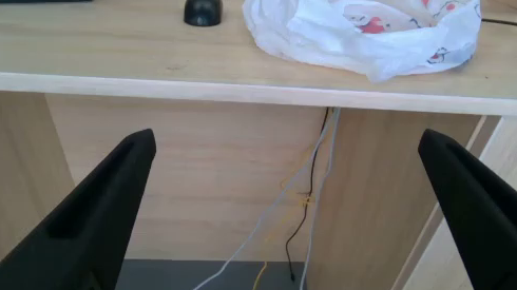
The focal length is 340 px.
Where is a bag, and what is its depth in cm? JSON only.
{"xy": [374, 16], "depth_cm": 43.6}
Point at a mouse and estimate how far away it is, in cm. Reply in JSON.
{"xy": [203, 3], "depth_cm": 44.2}
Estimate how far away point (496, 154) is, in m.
0.365
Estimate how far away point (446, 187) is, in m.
0.114
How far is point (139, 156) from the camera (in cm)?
11.5
